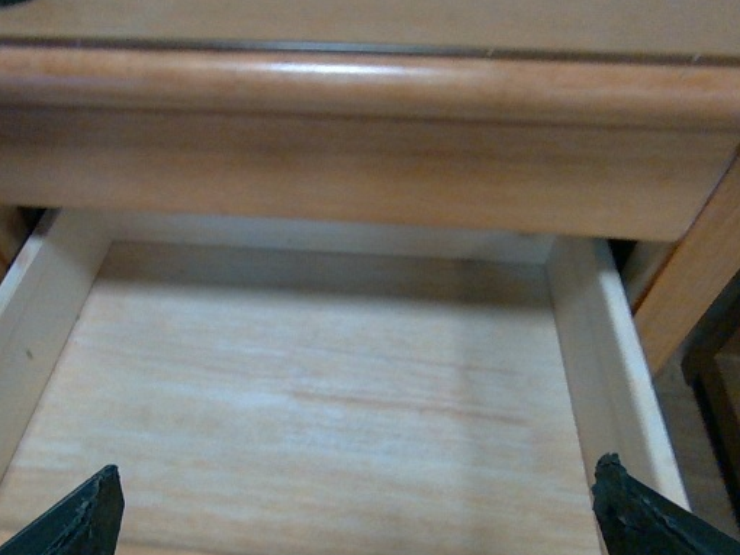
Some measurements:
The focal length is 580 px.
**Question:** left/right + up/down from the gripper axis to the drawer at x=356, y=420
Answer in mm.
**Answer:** right 25mm, then down 145mm

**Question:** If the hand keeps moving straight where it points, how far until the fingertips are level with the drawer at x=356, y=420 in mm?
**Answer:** 211mm

